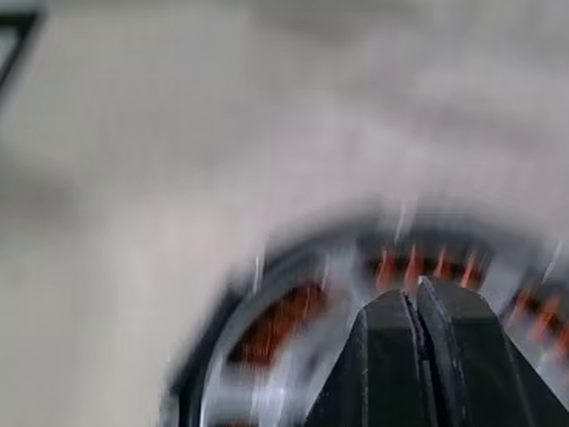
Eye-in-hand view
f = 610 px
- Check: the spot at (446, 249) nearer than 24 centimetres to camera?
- Yes.
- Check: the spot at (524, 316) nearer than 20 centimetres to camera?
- Yes.
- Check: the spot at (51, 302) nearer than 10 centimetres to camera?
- No.
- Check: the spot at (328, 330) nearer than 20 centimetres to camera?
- Yes.
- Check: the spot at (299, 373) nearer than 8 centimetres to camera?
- No.
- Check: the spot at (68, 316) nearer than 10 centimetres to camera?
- No.
